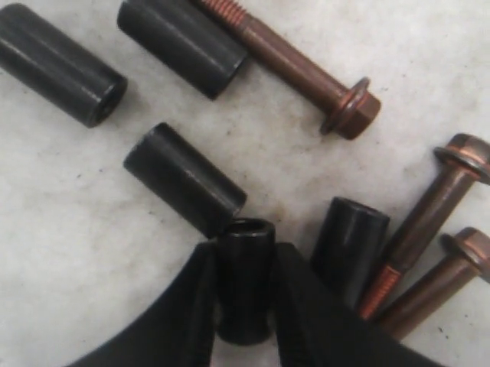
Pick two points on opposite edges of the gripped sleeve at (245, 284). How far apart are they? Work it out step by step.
Actual size ≈ 3.6 cm
Endpoints: (245, 218), (245, 345)
Apparent size = 345 - 218 = 127 px
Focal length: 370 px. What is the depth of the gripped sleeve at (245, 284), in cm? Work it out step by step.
Depth = focal length * actual size / apparent size = 370 * 3.6 / 127 = 10.5 cm
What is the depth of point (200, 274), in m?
0.094
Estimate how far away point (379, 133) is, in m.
0.121
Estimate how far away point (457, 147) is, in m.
0.110
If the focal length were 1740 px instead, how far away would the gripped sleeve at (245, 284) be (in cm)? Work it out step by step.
Depth = focal length * actual size / apparent size = 1740 * 3.6 / 127 = 49.3 cm
